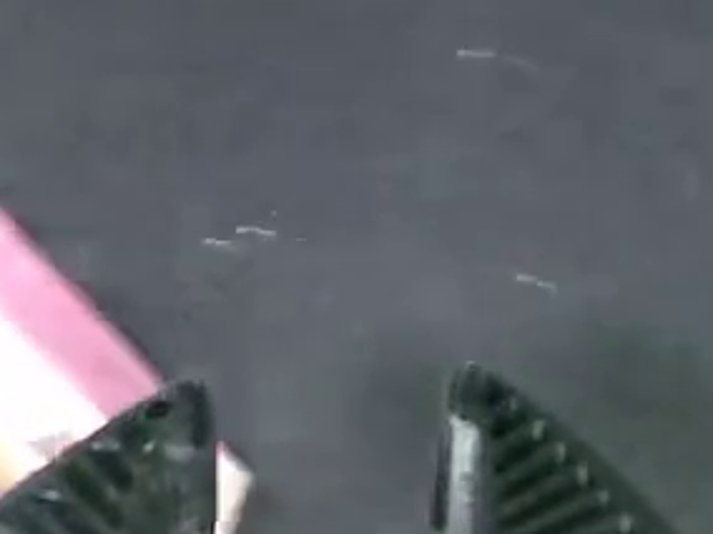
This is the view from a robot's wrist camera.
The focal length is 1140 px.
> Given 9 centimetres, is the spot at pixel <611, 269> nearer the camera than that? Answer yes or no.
no
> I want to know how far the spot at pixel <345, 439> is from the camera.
About 17.4 centimetres from the camera.
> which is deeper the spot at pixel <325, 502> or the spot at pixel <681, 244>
It would be the spot at pixel <325, 502>.
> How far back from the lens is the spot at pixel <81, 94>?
Somewhere near 14.9 centimetres.
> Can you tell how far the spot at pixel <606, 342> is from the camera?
The camera is 16.1 centimetres from the spot at pixel <606, 342>.
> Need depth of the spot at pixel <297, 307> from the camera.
16.3 centimetres or so.
